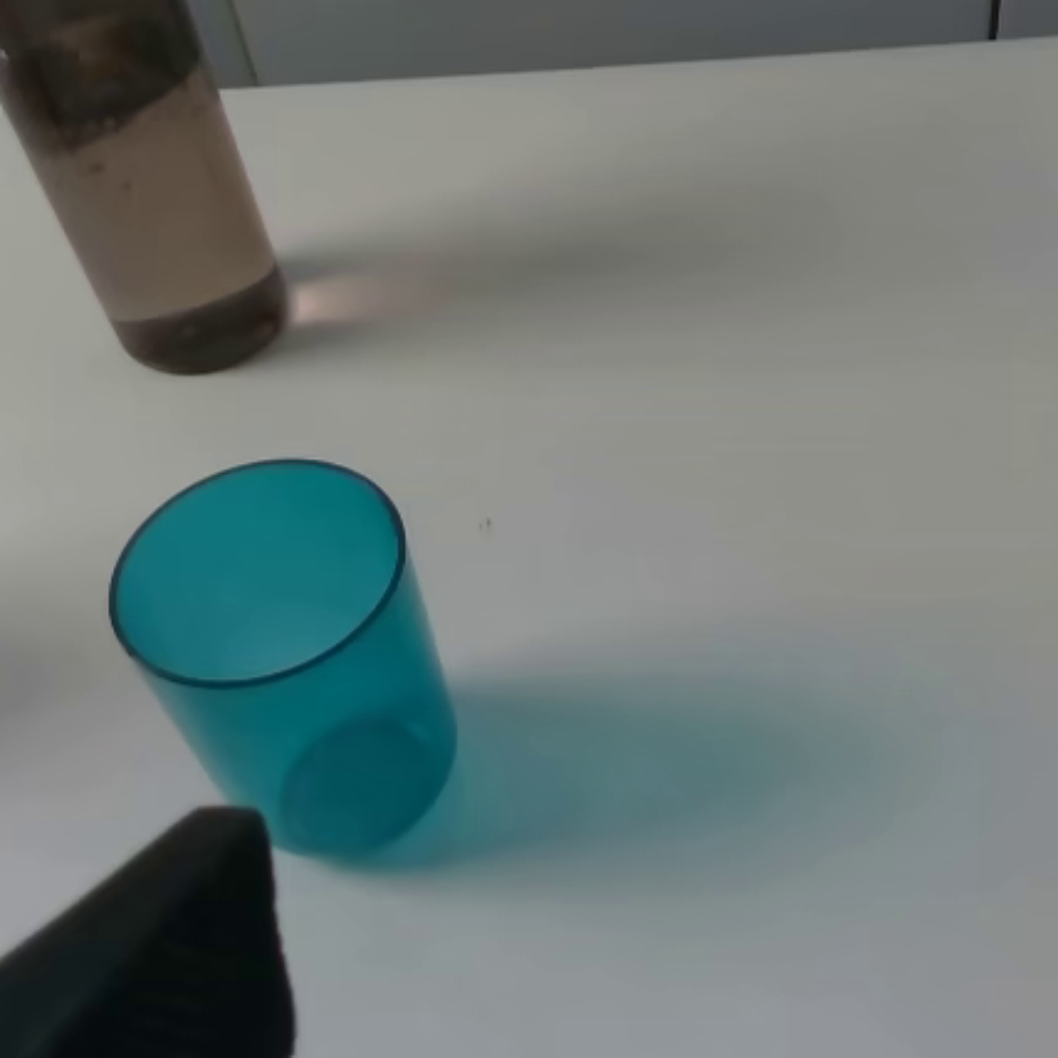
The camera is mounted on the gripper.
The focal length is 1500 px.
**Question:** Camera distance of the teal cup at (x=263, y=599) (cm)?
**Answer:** Roughly 41.2 cm.

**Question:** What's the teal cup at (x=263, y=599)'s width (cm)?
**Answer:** Best guess: 6.4 cm.

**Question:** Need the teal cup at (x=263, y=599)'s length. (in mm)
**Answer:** That's around 107 mm.

